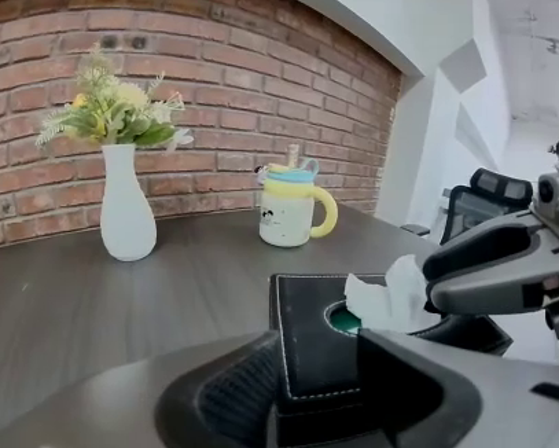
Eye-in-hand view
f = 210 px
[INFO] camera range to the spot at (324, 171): 80 cm
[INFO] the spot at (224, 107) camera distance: 54 cm
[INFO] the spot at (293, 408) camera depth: 10 cm
